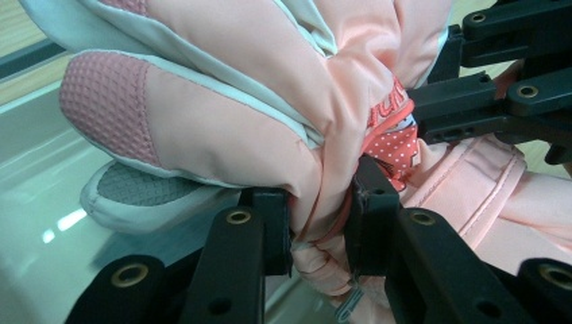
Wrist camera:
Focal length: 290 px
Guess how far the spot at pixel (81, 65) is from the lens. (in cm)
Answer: 6.8 cm
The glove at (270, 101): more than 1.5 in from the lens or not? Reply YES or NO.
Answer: YES
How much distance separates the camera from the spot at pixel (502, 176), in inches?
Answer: 4.1 in
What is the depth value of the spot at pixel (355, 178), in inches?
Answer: 3.3 in
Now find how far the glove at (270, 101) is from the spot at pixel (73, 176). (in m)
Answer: 0.239 m
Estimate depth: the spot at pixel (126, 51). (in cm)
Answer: 7.3 cm
